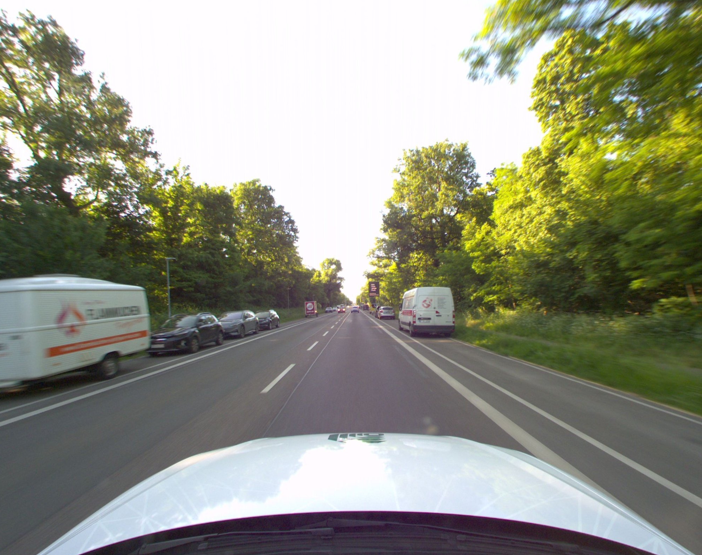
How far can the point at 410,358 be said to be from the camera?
9649mm

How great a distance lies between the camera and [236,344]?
15.3m

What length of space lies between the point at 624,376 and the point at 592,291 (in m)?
8.69

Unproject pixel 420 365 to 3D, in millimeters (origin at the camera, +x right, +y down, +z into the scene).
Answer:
(1746, 2215, 8494)

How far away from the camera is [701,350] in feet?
30.9

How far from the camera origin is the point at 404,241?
4933 cm

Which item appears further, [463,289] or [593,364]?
[463,289]

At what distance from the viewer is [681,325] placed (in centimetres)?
1067

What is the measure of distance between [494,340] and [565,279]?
598cm

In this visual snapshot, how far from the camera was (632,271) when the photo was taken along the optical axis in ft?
45.5

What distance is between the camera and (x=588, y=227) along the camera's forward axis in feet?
49.8

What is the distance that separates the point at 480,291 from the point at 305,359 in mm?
21427

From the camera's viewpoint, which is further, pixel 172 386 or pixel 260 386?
pixel 172 386

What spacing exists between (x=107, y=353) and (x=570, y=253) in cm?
1747

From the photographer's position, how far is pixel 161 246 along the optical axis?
97.6 feet

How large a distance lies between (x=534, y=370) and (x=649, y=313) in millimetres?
7604

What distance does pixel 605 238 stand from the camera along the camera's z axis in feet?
48.0

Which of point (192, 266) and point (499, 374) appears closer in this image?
point (499, 374)

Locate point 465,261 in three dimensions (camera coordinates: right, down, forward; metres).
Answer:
(9.98, -1.33, 30.10)

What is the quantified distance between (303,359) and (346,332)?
32.3 feet

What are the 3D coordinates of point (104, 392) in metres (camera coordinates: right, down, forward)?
(-4.92, 2.27, 6.65)

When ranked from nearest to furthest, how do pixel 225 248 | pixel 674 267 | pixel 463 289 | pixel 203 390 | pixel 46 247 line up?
pixel 203 390 → pixel 674 267 → pixel 46 247 → pixel 463 289 → pixel 225 248

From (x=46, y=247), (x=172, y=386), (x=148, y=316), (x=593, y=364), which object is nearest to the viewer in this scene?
(x=172, y=386)
